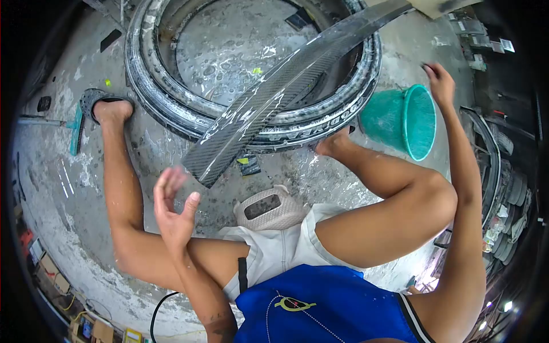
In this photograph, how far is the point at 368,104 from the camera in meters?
0.547

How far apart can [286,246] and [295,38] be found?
2.195ft

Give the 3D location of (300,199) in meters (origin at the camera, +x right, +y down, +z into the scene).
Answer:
(0.077, 0.075, 0.693)

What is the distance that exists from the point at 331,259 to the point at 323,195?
1.211ft

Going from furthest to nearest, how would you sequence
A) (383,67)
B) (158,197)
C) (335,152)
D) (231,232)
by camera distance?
(383,67)
(335,152)
(231,232)
(158,197)

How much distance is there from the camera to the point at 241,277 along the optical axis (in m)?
0.361

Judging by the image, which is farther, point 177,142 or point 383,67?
point 383,67

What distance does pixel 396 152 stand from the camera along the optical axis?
2.643ft

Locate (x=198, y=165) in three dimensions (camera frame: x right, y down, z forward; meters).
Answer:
(-0.150, -0.027, 0.294)

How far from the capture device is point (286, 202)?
529 mm

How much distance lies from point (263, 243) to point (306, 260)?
4.30 inches

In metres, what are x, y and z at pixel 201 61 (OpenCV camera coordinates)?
(-0.256, -0.381, 0.424)

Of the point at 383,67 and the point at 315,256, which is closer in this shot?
the point at 315,256

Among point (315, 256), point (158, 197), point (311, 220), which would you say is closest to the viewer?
point (158, 197)

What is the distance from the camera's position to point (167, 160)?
1.618ft

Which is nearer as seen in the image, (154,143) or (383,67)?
(154,143)

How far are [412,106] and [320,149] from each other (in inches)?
18.11

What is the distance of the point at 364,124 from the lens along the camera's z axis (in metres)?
0.626

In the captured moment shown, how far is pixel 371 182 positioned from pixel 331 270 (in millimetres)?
219

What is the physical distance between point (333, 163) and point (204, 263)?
581mm

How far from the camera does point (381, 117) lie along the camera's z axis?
51.1 cm

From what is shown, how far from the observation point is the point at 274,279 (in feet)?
1.108

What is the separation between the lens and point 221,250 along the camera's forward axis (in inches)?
14.46
